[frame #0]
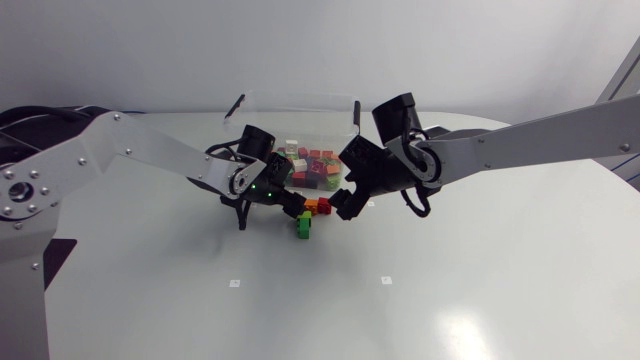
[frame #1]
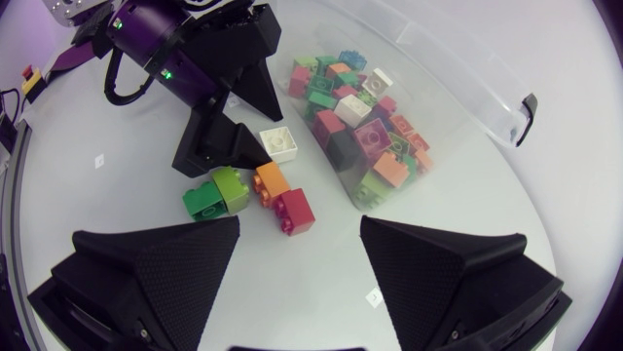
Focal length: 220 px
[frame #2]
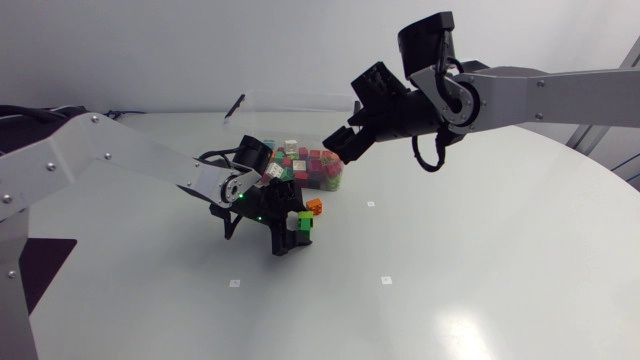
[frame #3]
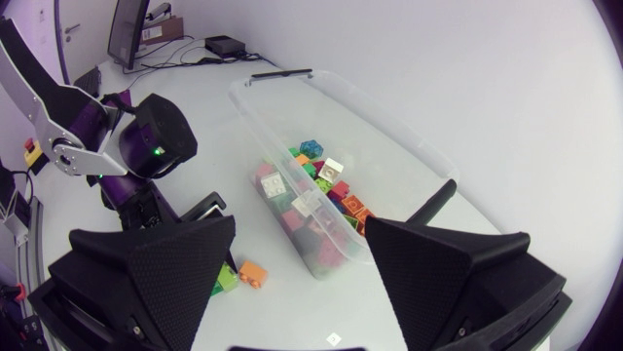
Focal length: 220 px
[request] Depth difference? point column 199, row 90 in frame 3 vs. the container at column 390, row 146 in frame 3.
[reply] 319 mm.
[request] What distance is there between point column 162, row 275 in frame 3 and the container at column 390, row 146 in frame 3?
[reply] 298 mm.
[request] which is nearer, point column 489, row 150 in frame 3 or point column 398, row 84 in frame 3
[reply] Point column 489, row 150 in frame 3.
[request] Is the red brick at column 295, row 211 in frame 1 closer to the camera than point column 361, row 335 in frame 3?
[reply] Yes.
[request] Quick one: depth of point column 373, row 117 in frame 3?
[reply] 300 mm.
